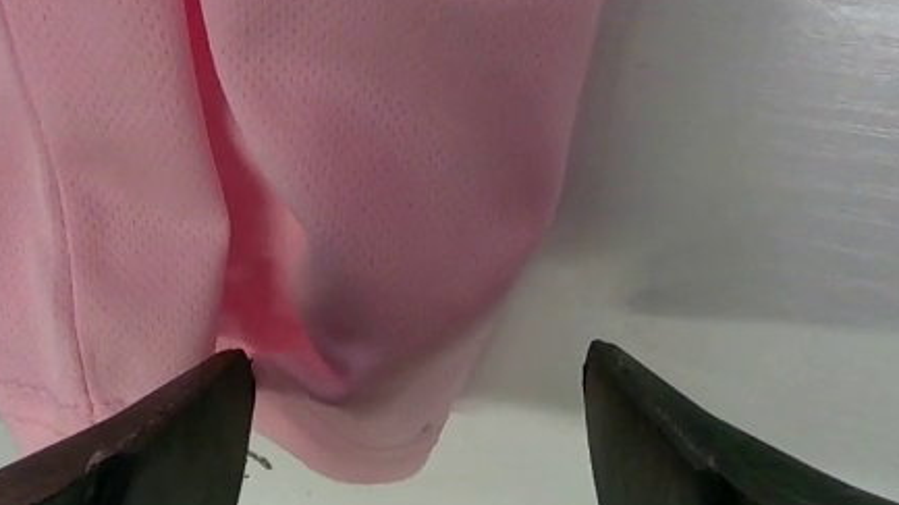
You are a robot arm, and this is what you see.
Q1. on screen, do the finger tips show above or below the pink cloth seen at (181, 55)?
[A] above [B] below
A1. B

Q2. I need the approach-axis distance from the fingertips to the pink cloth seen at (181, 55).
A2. 2.1 cm

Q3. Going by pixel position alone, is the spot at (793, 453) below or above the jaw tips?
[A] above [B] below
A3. B

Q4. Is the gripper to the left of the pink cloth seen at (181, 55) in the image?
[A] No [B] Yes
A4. A

